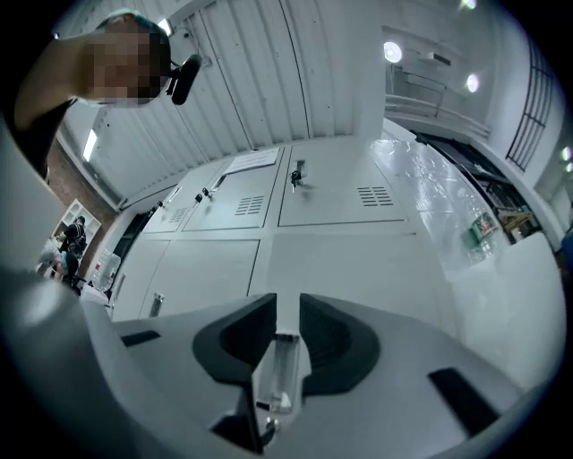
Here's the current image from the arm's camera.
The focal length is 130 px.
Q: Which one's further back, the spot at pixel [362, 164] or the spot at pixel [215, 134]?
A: The spot at pixel [215, 134]
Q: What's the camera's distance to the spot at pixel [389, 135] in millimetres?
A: Around 1506 mm
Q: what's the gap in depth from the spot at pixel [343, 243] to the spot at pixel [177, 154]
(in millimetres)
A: Around 1369 mm
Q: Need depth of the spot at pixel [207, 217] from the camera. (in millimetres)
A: Around 346 mm
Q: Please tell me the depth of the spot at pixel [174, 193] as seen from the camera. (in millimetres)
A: Around 534 mm
